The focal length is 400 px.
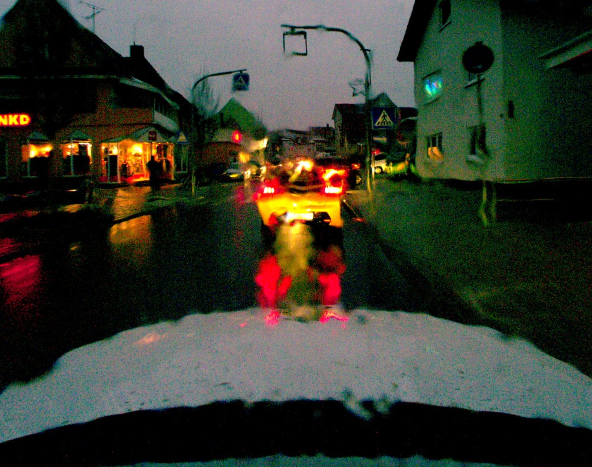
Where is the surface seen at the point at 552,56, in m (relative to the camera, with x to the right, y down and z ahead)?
(5.23, -3.53, 7.63)

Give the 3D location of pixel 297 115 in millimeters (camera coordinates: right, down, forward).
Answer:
(40, -2304, 7684)

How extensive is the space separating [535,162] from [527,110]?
1.56 m

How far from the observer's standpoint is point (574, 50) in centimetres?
696

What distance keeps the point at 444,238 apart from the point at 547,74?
8.15 meters

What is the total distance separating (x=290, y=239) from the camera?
7785mm

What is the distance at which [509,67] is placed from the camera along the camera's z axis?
37.9ft

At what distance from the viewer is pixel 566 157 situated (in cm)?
1206

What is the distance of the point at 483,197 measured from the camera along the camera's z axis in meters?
12.6

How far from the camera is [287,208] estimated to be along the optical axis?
776 cm

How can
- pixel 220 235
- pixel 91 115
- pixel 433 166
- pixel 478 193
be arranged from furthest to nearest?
pixel 91 115
pixel 433 166
pixel 478 193
pixel 220 235

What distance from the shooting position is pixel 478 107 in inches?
526

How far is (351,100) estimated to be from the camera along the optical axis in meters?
12.9

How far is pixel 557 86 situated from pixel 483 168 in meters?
3.34

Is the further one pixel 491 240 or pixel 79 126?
pixel 79 126

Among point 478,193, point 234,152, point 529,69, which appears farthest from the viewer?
point 234,152

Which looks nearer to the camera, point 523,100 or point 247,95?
point 523,100

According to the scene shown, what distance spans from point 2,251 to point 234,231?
4.31m

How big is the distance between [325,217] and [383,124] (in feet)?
21.3

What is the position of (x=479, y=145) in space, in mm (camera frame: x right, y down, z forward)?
(6479, -3046, 13792)

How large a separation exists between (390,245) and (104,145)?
23685mm

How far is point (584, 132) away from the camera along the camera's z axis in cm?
1192

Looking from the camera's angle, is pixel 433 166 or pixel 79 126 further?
pixel 79 126
